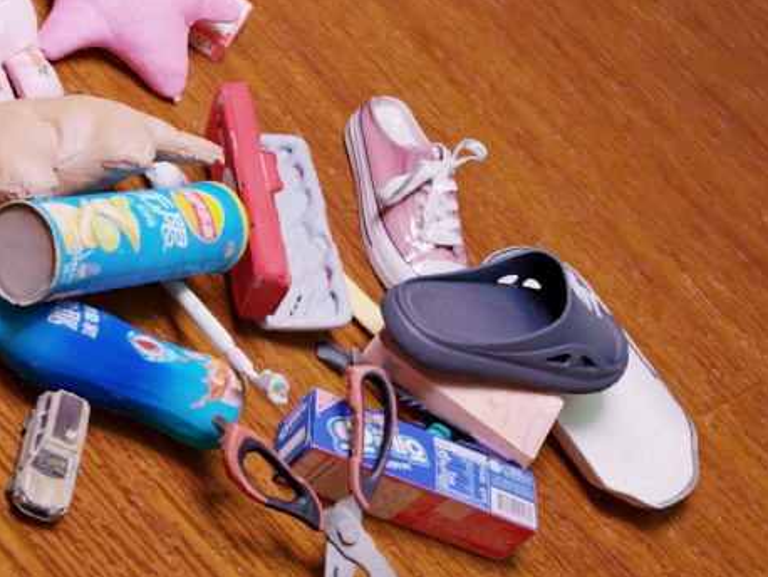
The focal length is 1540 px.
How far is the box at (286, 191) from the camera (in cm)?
123.6
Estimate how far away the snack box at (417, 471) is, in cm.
116.2
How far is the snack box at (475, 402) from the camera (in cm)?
124.6
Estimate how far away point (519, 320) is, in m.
1.216
